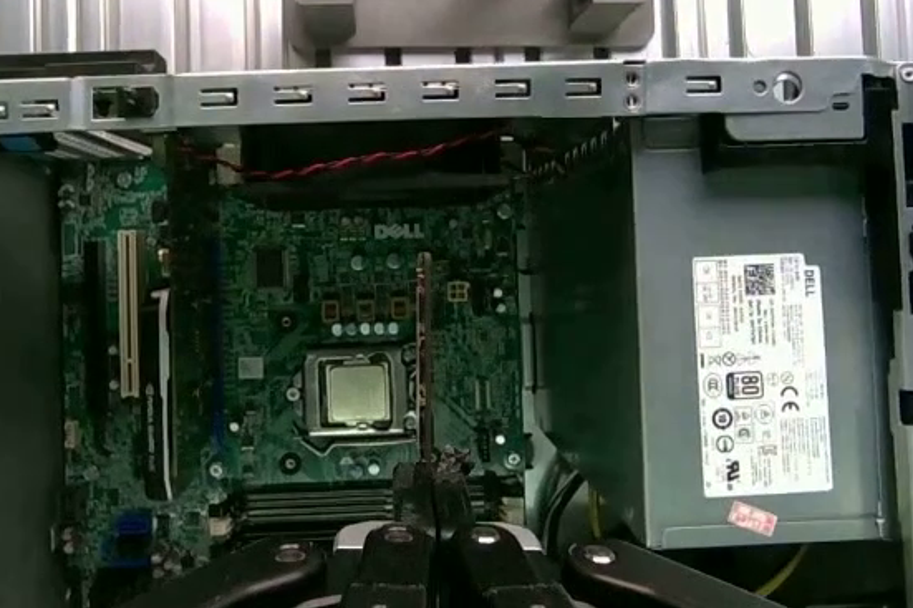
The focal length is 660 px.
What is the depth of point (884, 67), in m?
0.21
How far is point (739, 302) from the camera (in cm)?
21.3
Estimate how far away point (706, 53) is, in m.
0.37
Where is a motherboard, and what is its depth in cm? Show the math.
Pixel: (251, 340)
Endpoints: (66, 388), (521, 390)
Size in pixels = √((521 - 66)² + (390 - 388)²) = 455 px
Actual size ≈ 24.2 cm
Distance = focal length × actual size / size in pixels = 660 × 24.2 / 455 = 35.1 cm
